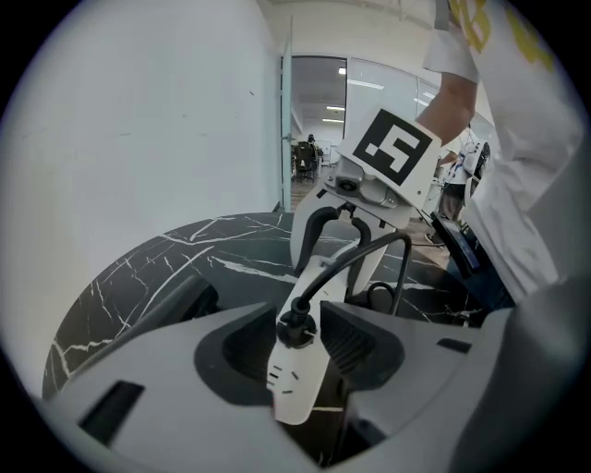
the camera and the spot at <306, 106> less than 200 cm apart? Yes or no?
No.
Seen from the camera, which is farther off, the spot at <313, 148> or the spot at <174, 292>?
spot at <313, 148>
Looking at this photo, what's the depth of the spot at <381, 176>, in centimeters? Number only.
10.0
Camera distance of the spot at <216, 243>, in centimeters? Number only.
25.7
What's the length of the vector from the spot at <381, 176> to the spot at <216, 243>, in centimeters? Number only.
28.6
